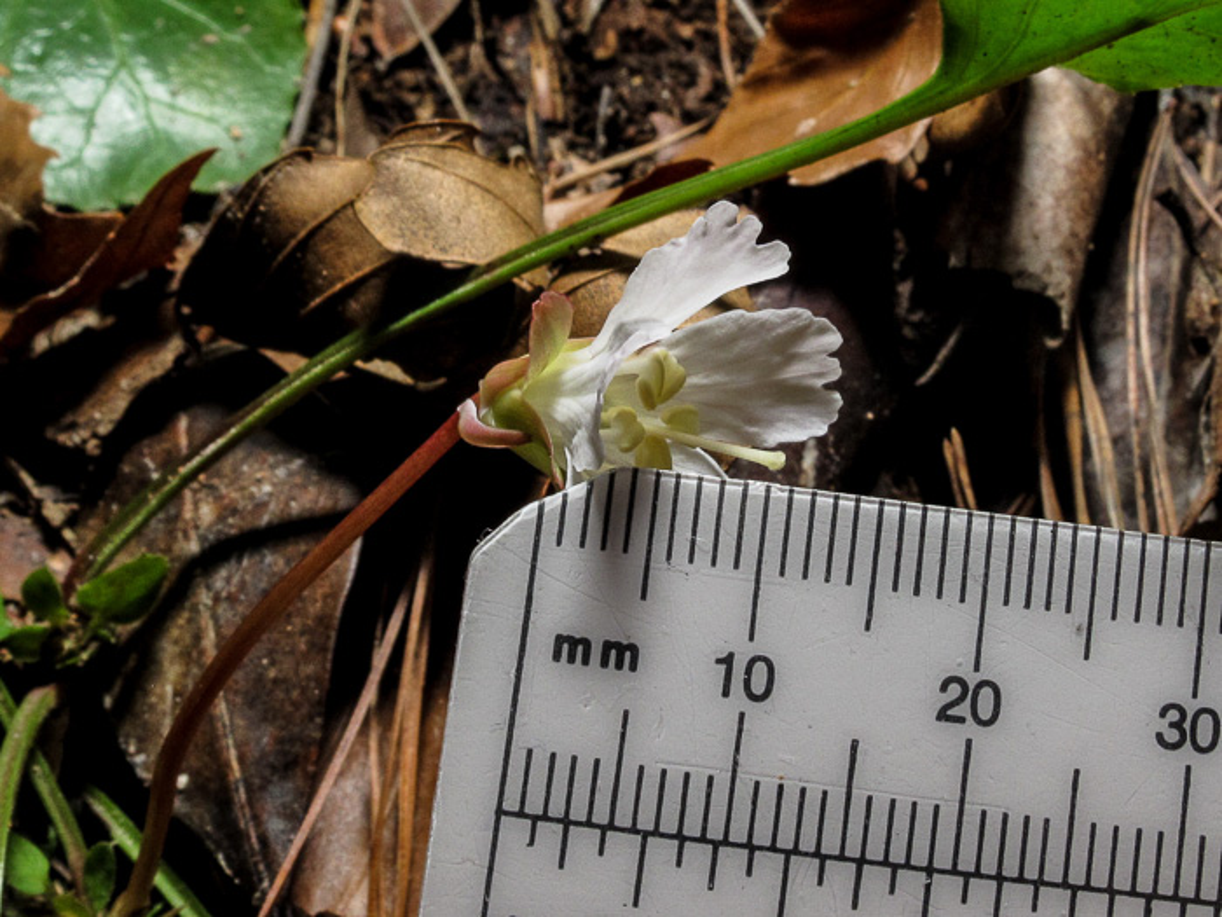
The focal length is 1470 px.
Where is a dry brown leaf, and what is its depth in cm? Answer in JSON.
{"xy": [213, 601], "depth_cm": 7.7}
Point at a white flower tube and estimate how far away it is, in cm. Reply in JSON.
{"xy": [665, 369], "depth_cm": 6.2}
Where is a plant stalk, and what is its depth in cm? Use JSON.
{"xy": [473, 290], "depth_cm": 7.2}
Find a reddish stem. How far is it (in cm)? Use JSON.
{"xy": [243, 650], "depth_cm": 6.5}
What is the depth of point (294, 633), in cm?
7.7
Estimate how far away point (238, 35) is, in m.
0.091
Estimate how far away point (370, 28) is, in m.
0.092
